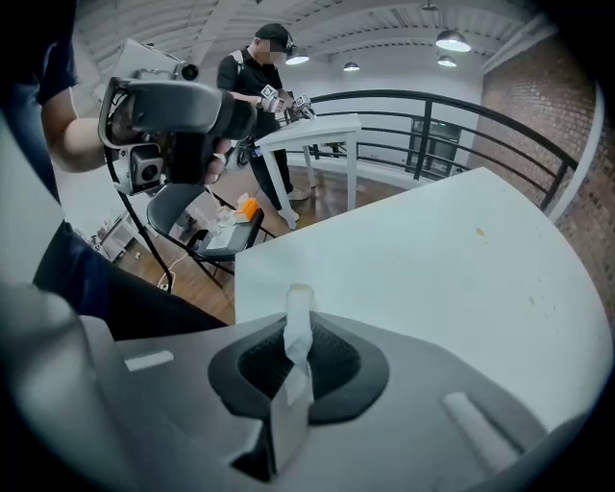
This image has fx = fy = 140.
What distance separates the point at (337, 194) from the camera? 1601mm
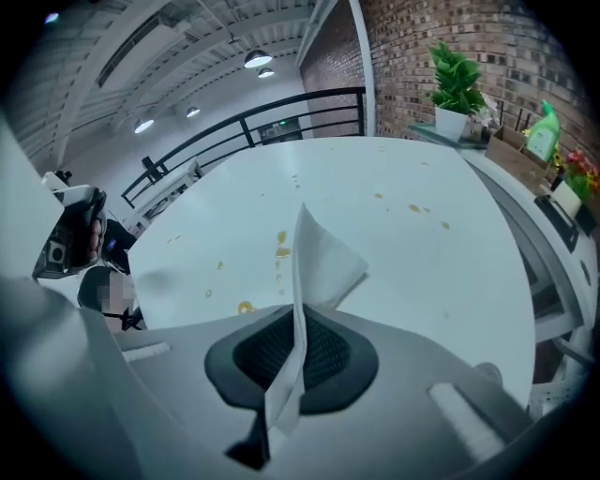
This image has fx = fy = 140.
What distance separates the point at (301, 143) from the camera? 401mm
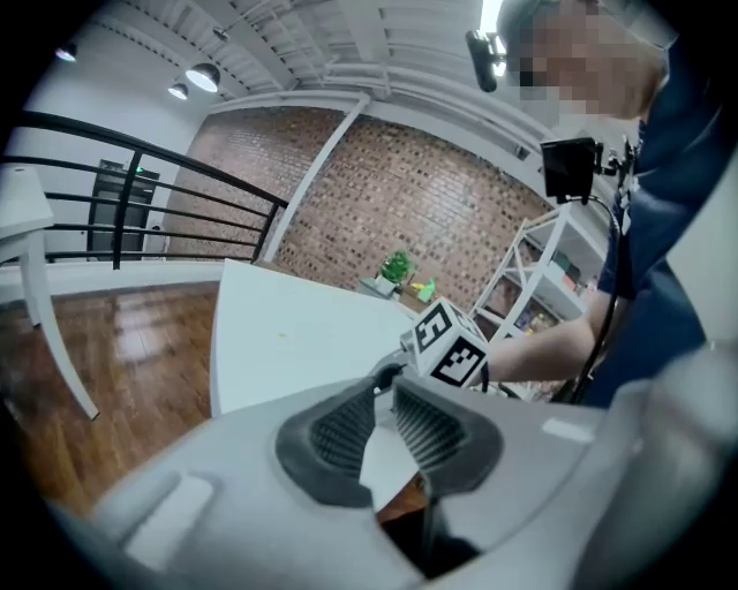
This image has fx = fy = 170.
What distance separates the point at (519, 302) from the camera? 865mm
